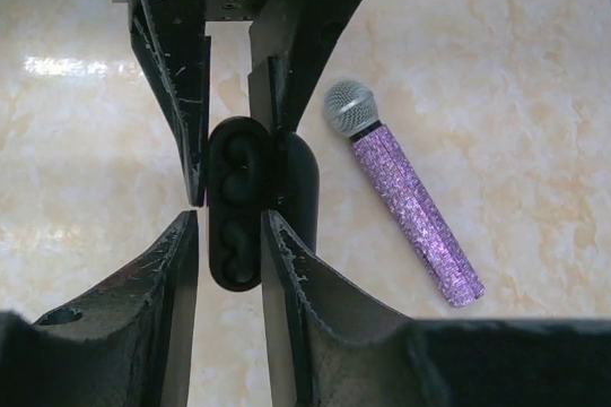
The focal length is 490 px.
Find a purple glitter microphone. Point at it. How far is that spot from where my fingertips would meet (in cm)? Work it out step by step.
Where the fingertips would meet: at (230, 221), depth ≈ 14.9 cm
Purple glitter microphone: at (350, 104), depth ≈ 45.6 cm
Ahead = object depth − fingertip depth = 45.6 − 14.9 = 30.7 cm
Right of the fingertips ≈ 10.4 cm
Down from the fingertips ≈ -6.6 cm
Total distance = √(ahead² + right² + down²) = √(30.7² + 10.4² + (-6.6)²) = 33.1 cm
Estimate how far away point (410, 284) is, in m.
0.48
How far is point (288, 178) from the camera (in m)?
0.17
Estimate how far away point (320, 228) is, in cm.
47.6
